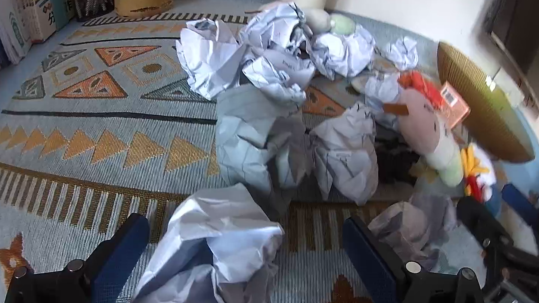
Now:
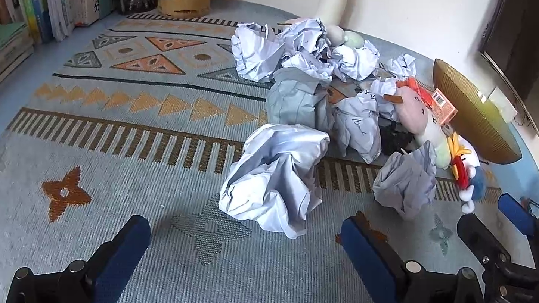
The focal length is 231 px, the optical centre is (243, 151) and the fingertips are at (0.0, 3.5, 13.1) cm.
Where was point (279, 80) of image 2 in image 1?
[221, 114]
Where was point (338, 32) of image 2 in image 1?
[322, 17]
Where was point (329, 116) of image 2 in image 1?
[298, 160]
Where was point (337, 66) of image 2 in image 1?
[321, 61]
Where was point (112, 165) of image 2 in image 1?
[47, 232]
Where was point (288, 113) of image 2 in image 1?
[232, 167]
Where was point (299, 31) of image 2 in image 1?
[268, 22]
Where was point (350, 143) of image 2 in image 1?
[334, 186]
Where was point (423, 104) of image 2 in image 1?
[433, 111]
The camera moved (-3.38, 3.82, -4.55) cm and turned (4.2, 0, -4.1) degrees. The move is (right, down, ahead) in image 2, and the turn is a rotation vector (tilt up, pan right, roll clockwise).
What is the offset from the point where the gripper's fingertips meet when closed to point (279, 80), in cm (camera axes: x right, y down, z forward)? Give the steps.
In image 1: (221, 114)
Lens distortion: small
With the camera's turn undone = (221, 114) rotated by (-4.2, 0, 4.1) degrees = (223, 130)
Disparity in x = 223 - 279 = -56 px
Pixels from centre = 223 - 243 = -20 px
Depth = (focal length * move right - pixels from centre * move ahead) / disparity = (231 * (-3.38) - (-20) * (-4.55)) / (-56) = (-780.78 - 91) / (-56) = -871.78 / (-56) = 15.6 cm
Right of the camera ≈ 2.5 cm
Down from the camera ≈ -5.0 cm
From the fingertips = (right, down, depth) - fingertips = (2.5, -5.0, 15.6) - (0.0, 3.5, 13.1) = (2.5, -8.5, 2.5) cm
Between the fingers? no
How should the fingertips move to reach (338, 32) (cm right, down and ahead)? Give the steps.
In image 1: (322, 17)
Lens distortion: too large to triangulate
Depth by eye ≈ 25.9 cm
Right of the camera ≈ 12.7 cm
Down from the camera ≈ -15.9 cm
From the fingertips = (right, down, depth) - fingertips = (12.7, -15.9, 25.9) - (0.0, 3.5, 13.1) = (12.7, -19.4, 12.8) cm
Between the fingers? no
